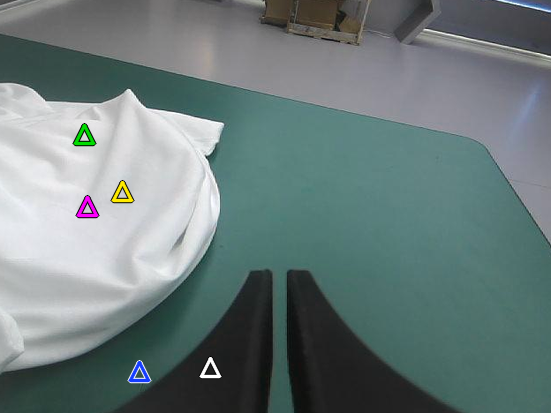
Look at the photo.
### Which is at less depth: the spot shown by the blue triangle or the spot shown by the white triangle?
That's the spot shown by the white triangle.

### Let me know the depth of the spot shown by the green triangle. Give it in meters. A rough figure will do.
Roughly 0.42 m from the viewpoint.

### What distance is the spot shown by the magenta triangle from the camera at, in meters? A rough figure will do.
The spot shown by the magenta triangle sits about 0.37 m away.

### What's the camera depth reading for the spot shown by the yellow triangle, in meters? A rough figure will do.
About 0.40 m.

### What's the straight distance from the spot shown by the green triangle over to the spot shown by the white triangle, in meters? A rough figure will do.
It's about 0.40 m.

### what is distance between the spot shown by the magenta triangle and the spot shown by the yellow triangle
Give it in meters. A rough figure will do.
Close to 0.03 m.

